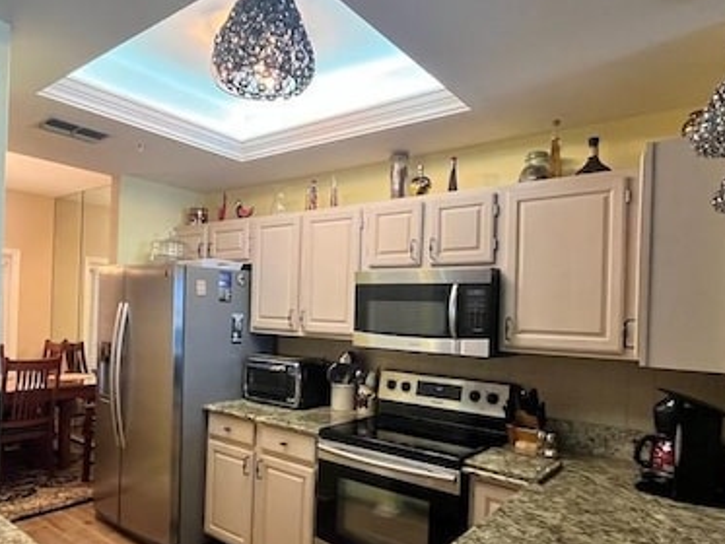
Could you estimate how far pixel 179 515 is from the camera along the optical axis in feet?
8.80

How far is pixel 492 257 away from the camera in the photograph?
7.60 ft

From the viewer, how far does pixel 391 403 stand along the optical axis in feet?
8.94

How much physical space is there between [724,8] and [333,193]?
6.81ft

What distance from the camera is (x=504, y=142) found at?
8.93ft

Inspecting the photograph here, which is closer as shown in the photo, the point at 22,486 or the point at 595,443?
the point at 595,443

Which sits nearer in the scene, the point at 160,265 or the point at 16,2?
the point at 16,2

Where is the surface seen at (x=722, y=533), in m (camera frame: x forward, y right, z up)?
(1.38, 0.98, -0.72)

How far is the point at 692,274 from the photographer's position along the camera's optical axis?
1.75m

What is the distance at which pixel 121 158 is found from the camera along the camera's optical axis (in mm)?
3073

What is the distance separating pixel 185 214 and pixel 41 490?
230 cm

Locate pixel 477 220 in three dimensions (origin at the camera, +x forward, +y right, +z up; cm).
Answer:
(238, 52, 23)

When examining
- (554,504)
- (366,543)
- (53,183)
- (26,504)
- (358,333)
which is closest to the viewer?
(554,504)

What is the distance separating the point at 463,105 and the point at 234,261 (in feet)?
5.76

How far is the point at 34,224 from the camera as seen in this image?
5509 millimetres

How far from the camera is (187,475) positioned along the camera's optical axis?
273cm

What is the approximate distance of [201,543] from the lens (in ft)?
9.13

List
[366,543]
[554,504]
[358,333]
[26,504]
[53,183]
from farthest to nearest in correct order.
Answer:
[53,183] > [26,504] > [358,333] > [366,543] > [554,504]

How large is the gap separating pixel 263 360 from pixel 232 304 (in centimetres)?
40

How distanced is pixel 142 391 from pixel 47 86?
5.46 feet

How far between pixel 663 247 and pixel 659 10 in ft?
2.43

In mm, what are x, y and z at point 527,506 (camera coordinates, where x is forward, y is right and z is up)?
(1511, 502, -724)

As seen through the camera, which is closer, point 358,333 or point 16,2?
point 16,2
